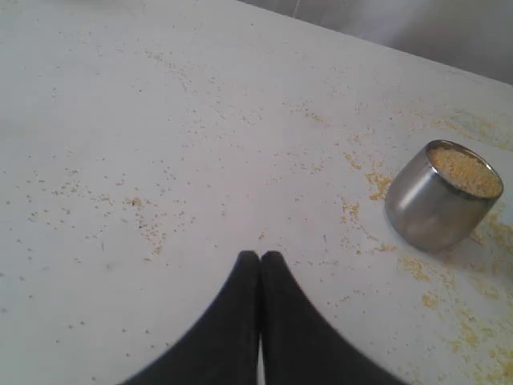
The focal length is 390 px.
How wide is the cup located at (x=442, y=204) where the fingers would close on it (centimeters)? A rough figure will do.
Something like 9cm.
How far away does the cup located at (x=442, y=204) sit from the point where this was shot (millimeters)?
Roughly 305mm.
